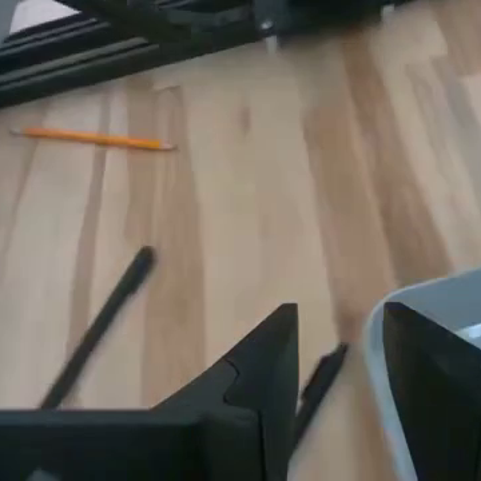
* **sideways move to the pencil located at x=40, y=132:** left 25.8 centimetres
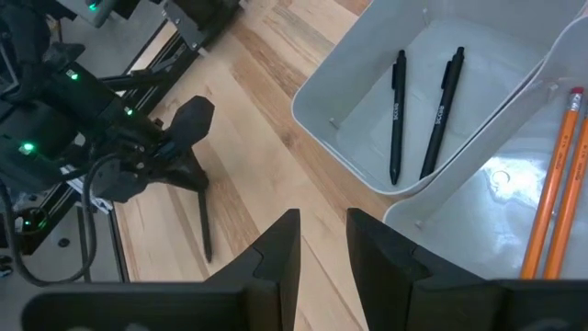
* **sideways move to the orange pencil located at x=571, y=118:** right 19.6 centimetres
